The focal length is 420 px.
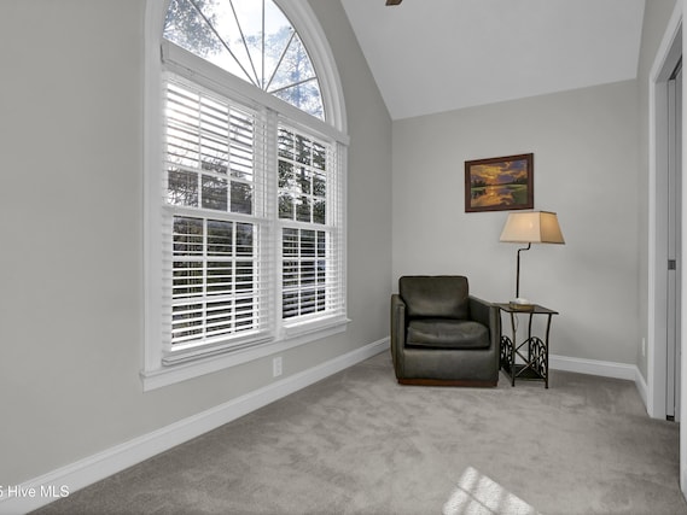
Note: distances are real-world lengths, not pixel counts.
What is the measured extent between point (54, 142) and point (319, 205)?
2.00 meters

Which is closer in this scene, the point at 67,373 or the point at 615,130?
the point at 67,373

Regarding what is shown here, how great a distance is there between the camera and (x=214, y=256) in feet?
8.10

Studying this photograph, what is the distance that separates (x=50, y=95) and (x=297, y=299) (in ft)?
6.54

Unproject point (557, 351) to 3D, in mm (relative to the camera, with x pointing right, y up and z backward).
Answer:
(1960, -865, -3866)

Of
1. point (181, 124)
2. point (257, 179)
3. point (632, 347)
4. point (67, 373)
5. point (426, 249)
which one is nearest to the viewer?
point (67, 373)

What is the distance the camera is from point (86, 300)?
1845 millimetres

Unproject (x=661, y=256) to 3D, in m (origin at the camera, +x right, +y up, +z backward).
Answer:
(2.05, 0.01, -2.71)

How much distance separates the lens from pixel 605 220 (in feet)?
12.0

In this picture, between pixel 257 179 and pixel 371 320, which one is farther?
pixel 371 320

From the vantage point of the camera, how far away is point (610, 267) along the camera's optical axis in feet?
11.9

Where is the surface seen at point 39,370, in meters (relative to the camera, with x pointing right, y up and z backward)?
(-1.21, -0.45, -1.68)

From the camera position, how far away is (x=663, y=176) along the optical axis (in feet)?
8.88

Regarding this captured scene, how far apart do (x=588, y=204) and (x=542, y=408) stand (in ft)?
6.28

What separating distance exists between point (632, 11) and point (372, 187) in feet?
8.09

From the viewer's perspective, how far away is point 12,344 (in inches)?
63.4

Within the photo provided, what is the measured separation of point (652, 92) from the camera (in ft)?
9.05

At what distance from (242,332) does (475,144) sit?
9.73 ft

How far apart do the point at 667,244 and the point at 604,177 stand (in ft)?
3.84

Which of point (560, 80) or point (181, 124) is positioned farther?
point (560, 80)

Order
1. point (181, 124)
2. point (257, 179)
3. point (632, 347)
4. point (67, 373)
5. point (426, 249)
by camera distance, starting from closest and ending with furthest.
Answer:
point (67, 373), point (181, 124), point (257, 179), point (632, 347), point (426, 249)

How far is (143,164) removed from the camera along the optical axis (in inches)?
81.6

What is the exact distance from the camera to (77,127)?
1814 millimetres
